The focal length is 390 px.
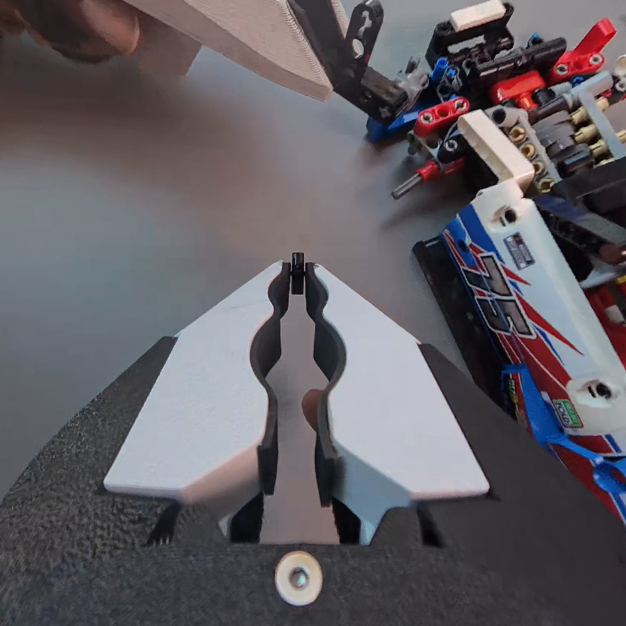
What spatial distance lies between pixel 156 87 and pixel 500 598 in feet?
0.760

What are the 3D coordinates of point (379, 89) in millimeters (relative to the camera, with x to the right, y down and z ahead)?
(18, -64, 110)

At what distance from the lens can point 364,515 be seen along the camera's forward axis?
75 millimetres

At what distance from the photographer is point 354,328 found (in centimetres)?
10.0

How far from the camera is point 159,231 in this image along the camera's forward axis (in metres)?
0.181

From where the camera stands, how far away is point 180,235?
18.1 cm

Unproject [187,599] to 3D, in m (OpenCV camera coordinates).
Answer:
(-0.015, 0.034, 0.048)

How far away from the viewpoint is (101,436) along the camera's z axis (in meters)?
0.071

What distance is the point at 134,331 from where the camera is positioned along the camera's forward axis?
0.564 feet

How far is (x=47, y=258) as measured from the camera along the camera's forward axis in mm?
176

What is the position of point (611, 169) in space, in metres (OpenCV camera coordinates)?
(0.101, -0.049, 0.136)

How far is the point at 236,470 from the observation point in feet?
0.223

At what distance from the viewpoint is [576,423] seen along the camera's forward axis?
137 mm

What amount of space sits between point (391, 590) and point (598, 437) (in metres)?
0.117
